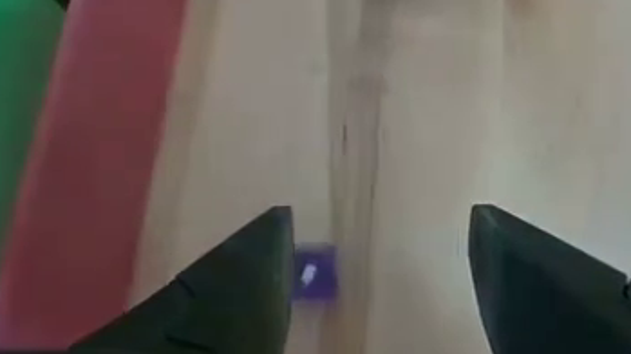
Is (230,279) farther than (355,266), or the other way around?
(355,266)

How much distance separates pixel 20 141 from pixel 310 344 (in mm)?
88

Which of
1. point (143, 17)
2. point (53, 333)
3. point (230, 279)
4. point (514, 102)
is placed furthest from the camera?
point (514, 102)

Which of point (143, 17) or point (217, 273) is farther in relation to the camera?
point (143, 17)

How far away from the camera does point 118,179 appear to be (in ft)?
0.46

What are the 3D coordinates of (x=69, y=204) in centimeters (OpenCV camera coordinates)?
(-4.7, 0.5, 11.5)

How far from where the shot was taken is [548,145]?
0.16 meters

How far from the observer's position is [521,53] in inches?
6.57

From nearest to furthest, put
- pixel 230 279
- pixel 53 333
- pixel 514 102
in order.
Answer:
pixel 230 279, pixel 53 333, pixel 514 102

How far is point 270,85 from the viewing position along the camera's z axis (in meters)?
0.17

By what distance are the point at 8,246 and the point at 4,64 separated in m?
0.03

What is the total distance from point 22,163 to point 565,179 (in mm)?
131

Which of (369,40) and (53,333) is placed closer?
(53,333)

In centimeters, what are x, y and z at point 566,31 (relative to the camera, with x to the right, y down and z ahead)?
(7.4, -4.3, 16.7)

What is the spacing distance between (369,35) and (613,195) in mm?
82

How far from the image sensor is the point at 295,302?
158 millimetres

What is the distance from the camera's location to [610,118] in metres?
0.16

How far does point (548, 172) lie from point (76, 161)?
11.9 cm

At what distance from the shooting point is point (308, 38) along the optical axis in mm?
174

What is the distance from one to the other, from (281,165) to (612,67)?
9.9cm

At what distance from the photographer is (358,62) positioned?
17.1 centimetres

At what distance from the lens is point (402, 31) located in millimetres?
172

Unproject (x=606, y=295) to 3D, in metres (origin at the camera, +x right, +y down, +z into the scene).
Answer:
(0.035, 0.014, 0.071)
